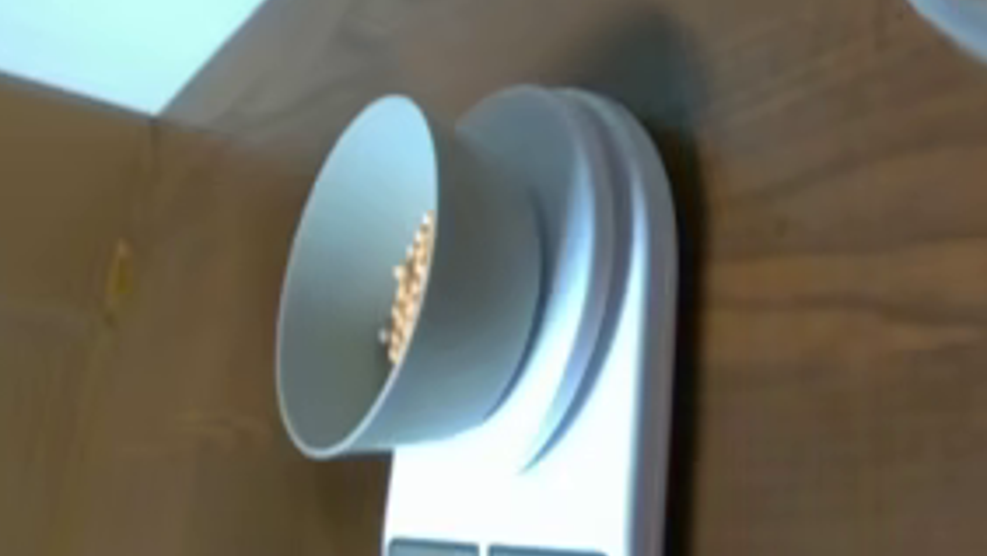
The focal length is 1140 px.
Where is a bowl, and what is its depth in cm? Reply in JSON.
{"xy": [404, 173], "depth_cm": 41.7}
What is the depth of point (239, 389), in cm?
71.8
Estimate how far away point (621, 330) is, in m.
0.341
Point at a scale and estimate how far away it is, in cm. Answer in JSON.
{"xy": [530, 498], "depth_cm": 36.0}
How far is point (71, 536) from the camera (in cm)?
103.1
